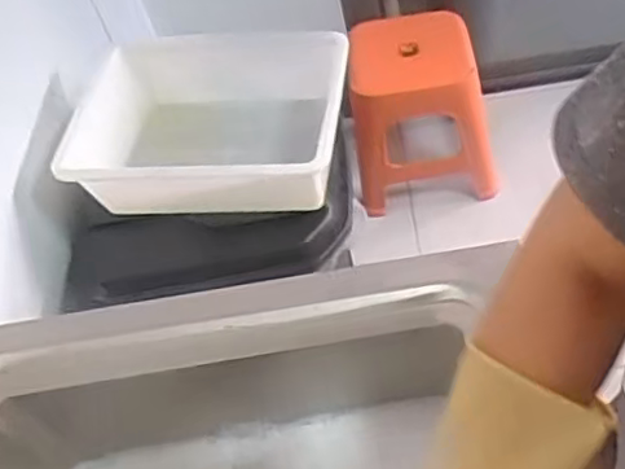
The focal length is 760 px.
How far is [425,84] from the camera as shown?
1.53 meters

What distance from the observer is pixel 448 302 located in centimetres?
66.7

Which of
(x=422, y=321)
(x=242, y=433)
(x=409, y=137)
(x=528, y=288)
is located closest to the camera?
(x=528, y=288)

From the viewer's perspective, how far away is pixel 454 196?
170.7cm

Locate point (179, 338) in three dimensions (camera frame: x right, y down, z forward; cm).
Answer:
(-11.2, 9.0, 69.2)

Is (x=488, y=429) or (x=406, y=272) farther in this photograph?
(x=406, y=272)

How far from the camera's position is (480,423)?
15.07 inches

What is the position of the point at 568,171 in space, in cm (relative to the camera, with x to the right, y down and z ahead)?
(11.4, -2.8, 32.3)

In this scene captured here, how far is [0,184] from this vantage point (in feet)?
4.01

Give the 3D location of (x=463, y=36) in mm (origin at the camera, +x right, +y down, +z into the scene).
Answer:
(327, -426, 1593)

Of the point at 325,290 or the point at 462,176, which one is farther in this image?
the point at 462,176

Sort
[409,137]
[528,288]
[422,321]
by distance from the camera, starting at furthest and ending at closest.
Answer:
1. [409,137]
2. [422,321]
3. [528,288]

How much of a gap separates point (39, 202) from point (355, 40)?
0.74 metres

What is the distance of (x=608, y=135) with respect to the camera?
29.7 centimetres

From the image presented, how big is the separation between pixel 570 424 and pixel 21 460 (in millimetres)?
635

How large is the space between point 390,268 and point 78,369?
0.28m

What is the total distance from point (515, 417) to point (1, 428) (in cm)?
50.2

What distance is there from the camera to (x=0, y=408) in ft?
2.30

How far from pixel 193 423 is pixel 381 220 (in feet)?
3.26

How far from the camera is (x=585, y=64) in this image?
6.209ft

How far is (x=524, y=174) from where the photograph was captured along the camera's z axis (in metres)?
1.71

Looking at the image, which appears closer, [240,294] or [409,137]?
[240,294]

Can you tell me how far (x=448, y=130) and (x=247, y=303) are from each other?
3.370 feet
